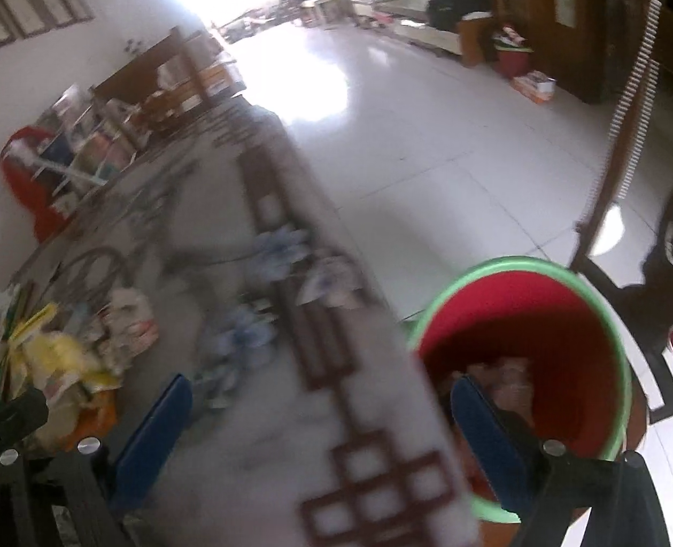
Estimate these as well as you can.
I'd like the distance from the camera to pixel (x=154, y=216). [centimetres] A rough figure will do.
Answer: ~43 centimetres
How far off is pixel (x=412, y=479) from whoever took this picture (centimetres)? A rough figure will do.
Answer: ~17 centimetres
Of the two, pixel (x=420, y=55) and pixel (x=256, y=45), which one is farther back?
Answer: Pixel (x=256, y=45)
